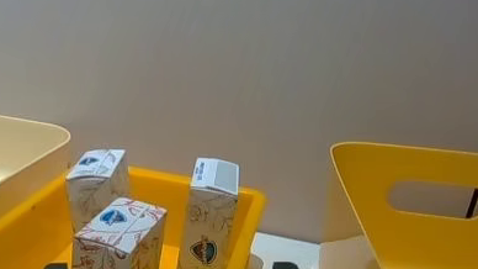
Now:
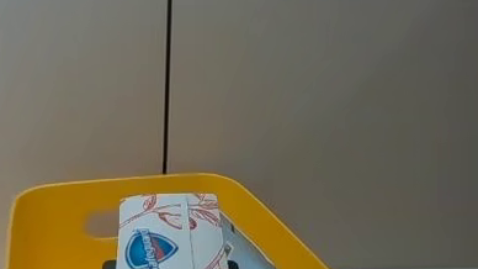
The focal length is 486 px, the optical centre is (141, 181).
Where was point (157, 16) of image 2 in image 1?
out of view
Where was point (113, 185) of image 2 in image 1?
[431, 156]
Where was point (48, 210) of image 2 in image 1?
[355, 169]
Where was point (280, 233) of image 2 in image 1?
out of view
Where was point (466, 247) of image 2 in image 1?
out of view
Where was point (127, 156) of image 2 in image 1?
[453, 127]
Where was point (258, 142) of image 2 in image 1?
out of view
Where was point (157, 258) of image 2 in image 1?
out of view
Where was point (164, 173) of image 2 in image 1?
out of view
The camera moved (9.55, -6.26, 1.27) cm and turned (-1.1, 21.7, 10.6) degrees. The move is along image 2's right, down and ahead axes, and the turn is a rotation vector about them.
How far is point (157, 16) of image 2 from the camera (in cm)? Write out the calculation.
In image 1: out of view, so can't triangulate
Depth ≈ 40.8 cm
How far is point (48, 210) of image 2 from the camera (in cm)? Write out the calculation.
In image 1: (355, 169)
Lens distortion: small
With the camera's turn undone = (355, 169) rotated by (1.1, -21.7, -10.6) degrees = (154, 141)
Shift in x = 154 - 48 = 106 px
Pixels from centre = 154 - 141 = 13 px
Depth = (focal length × move right - pixels from centre × move ahead) / shift = (486 × 9.55 - 13 × 1.27) / 106 = (4641.3 - 16.51) / 106 = 4624.79 / 106 = 43.6 cm
